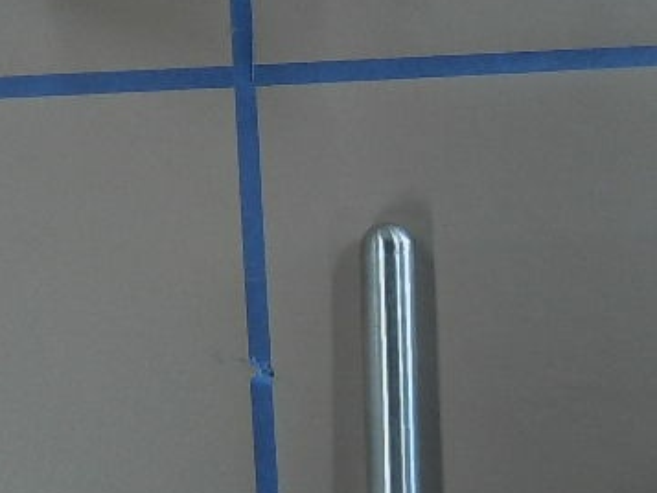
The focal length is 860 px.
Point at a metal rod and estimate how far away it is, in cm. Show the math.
Location: (391, 335)
Endpoints: (369, 424), (416, 423)
Apparent size = √((416 − 369)² + (424 − 423)²) = 47 px
Real size ≈ 2.1 cm
Depth = focal length × real size ÷ apparent size = 860 × 2.1 ÷ 47 = 38.4 cm
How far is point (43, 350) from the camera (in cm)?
38.7
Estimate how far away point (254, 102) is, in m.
0.391
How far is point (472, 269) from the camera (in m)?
0.395
